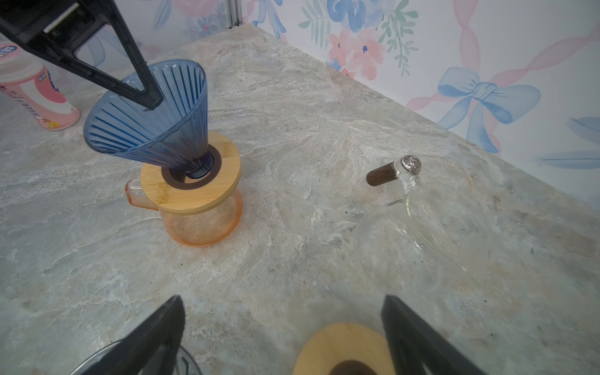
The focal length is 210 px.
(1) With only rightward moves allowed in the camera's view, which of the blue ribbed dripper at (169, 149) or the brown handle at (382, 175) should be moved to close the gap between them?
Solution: the blue ribbed dripper
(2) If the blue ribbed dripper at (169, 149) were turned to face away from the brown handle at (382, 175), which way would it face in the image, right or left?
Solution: left
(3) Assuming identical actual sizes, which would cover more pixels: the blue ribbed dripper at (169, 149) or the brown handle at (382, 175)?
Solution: the blue ribbed dripper
